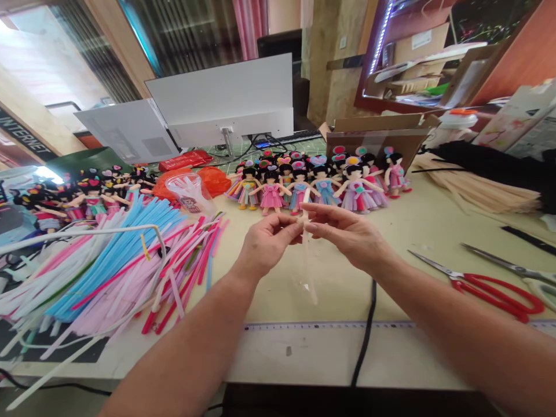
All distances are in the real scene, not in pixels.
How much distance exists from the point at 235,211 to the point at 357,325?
385 millimetres

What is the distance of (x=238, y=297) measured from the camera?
0.704 ft

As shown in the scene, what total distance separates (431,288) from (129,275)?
430mm

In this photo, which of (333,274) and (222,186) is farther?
(222,186)

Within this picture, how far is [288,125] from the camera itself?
2.555 feet

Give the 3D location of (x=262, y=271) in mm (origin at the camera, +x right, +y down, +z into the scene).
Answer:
(-20, 107, 230)

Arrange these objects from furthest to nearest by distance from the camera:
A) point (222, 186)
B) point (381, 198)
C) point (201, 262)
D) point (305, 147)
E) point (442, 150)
point (442, 150) → point (305, 147) → point (222, 186) → point (381, 198) → point (201, 262)

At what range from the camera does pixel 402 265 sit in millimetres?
226

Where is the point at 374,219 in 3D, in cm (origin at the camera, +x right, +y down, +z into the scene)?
(21.3, 3.2, 45.0)

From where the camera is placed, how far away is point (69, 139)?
2.62 meters

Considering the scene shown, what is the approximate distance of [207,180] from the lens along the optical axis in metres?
0.54

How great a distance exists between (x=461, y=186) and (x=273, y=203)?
1.450 feet

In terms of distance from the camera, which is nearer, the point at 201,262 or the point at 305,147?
the point at 201,262

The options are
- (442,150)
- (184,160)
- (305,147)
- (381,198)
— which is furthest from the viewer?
(442,150)

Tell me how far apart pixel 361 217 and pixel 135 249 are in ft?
1.29

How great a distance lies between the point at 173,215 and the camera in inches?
16.15

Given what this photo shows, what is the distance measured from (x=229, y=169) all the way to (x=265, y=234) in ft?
1.89

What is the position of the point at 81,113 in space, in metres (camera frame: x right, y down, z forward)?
(-0.815, -0.529, 0.646)

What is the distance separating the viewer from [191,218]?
465 millimetres

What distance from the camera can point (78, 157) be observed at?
2.105ft

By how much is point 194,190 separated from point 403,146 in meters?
0.51

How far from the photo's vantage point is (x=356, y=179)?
435 millimetres

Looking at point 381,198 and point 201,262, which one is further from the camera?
point 381,198
